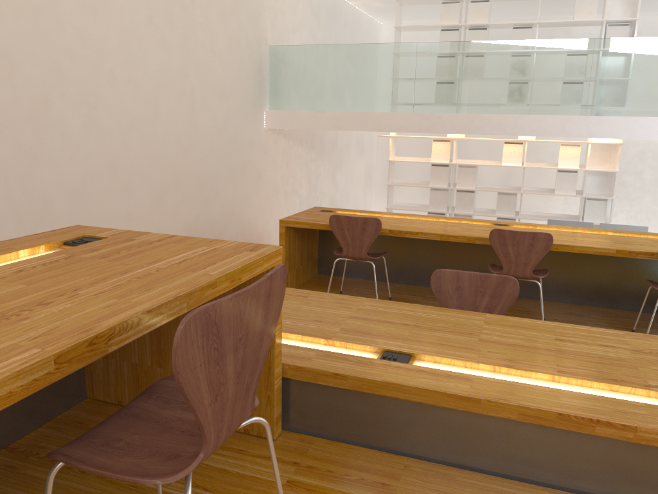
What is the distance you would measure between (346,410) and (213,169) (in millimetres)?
4662

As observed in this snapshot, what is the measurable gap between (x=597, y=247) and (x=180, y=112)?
3801 millimetres

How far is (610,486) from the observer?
152 cm

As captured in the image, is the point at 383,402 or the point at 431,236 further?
the point at 431,236

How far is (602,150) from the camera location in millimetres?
7193

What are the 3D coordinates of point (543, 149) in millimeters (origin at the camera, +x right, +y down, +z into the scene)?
(4130, -1876, 10983)

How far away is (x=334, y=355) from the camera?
185cm

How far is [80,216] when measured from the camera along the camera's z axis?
14.2 ft

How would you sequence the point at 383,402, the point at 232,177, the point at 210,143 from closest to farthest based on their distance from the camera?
the point at 383,402
the point at 210,143
the point at 232,177

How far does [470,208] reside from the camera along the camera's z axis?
25.1 ft

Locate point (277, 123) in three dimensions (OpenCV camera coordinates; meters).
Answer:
(-0.64, -1.52, 7.00)

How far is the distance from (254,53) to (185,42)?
141 cm

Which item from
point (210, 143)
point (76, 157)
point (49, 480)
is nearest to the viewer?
point (49, 480)

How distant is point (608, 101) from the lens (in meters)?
5.84

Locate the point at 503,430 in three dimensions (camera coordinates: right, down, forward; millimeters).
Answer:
(487, 512, 1591)

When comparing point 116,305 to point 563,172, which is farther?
point 563,172

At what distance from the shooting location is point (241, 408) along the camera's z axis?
42.6 inches

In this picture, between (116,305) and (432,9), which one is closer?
(116,305)

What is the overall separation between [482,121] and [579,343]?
459 cm

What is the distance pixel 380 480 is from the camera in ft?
5.20

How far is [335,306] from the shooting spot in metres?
2.33

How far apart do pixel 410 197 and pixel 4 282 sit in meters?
11.1

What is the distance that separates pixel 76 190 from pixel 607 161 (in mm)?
6192
